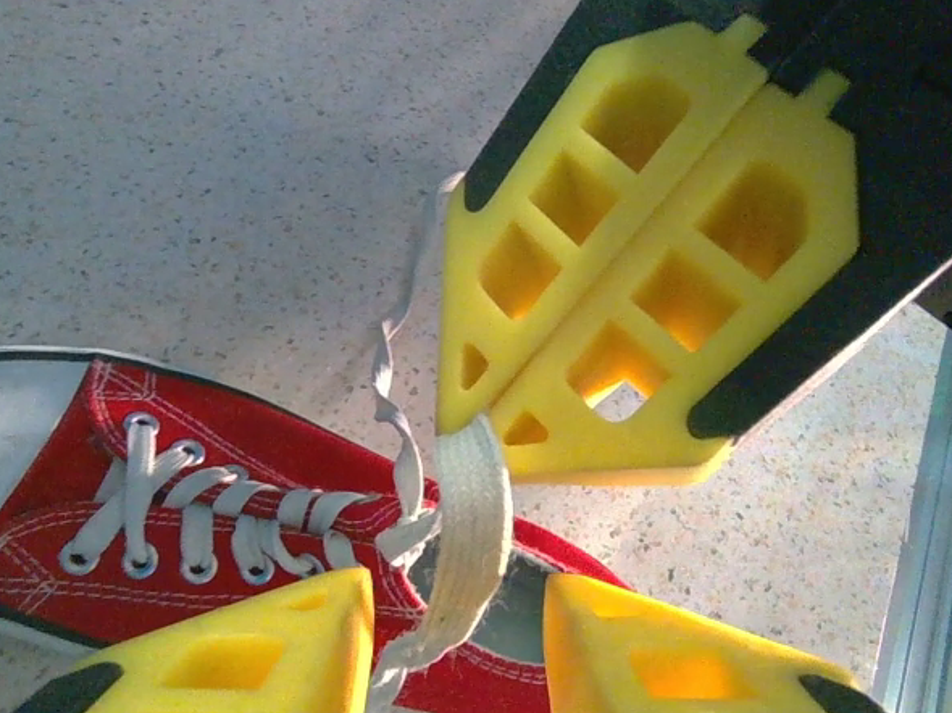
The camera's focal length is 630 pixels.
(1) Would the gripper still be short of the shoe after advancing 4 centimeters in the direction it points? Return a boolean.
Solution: true
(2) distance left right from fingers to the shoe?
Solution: left: 9.4 centimeters
